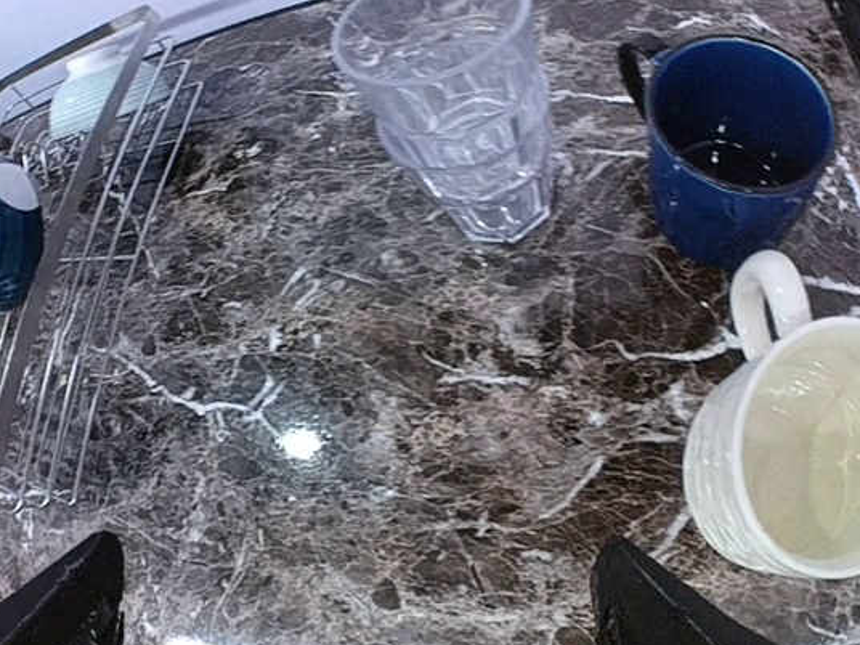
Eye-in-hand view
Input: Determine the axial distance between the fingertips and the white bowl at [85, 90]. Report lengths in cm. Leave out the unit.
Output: 34.3
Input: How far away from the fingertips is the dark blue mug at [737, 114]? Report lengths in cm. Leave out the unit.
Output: 27.5
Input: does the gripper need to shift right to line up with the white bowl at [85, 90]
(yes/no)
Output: No.
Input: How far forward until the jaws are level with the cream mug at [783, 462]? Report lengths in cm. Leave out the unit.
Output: 8.0
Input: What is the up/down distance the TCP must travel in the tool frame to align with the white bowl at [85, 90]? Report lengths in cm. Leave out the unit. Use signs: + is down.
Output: -7.1
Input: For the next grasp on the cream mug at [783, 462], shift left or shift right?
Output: right
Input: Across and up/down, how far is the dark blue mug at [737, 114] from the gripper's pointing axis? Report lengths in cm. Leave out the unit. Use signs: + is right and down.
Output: (19.3, -7.4)
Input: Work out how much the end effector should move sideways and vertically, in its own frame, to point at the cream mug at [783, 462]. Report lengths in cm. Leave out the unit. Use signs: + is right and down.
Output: (19.6, 6.5)
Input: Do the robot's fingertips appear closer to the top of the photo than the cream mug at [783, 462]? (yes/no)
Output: No.
